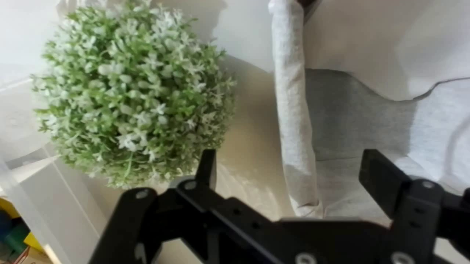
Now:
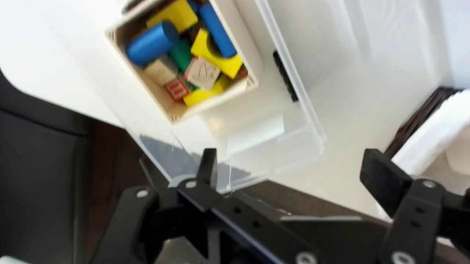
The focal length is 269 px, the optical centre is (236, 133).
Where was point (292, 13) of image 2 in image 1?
hidden
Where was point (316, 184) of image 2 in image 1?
out of view
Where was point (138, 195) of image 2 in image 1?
on the gripper
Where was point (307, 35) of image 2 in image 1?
hidden
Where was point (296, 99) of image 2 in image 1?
out of view
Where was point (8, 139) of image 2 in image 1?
out of view
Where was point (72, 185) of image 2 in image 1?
out of view
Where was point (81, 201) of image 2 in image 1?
out of view
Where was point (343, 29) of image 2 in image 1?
hidden
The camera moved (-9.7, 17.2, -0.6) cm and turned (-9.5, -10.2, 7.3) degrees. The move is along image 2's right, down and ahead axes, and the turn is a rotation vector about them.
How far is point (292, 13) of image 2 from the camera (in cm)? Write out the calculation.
In image 1: hidden, so can't triangulate
Depth by eye ≈ 32.4 cm
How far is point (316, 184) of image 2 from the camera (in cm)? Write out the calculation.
In image 1: out of view, so can't triangulate
Depth by eye ≈ 45.0 cm
